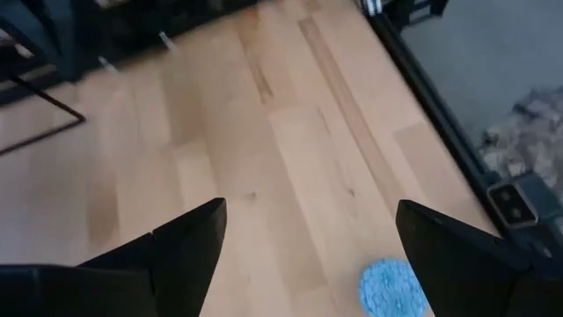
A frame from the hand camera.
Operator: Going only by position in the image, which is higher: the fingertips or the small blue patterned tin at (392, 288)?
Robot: the fingertips
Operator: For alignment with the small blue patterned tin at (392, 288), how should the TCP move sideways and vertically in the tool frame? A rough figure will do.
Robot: 9 cm to the right, 15 cm down
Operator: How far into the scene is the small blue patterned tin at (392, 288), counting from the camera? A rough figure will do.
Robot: 27 cm
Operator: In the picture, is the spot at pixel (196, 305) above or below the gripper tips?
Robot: below
